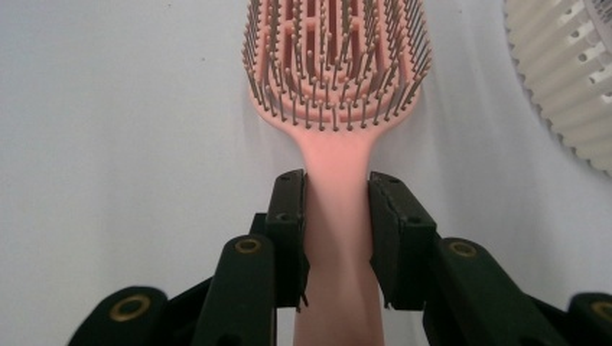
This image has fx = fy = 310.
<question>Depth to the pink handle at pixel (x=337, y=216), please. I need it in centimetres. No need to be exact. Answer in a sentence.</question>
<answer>From the lens, the pink handle at pixel (x=337, y=216) is about 9cm away.</answer>
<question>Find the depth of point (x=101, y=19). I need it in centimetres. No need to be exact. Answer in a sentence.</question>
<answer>The depth of point (x=101, y=19) is 16cm.</answer>
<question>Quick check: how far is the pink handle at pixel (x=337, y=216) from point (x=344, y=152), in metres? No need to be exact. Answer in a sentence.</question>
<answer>The real-world distance between the pink handle at pixel (x=337, y=216) and point (x=344, y=152) is approximately 0.02m.</answer>
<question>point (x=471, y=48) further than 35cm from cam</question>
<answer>nope</answer>
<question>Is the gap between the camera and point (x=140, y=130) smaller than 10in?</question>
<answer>yep</answer>
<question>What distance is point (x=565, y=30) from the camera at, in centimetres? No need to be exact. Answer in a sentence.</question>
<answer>Looking through the camera, point (x=565, y=30) is about 11cm away.</answer>
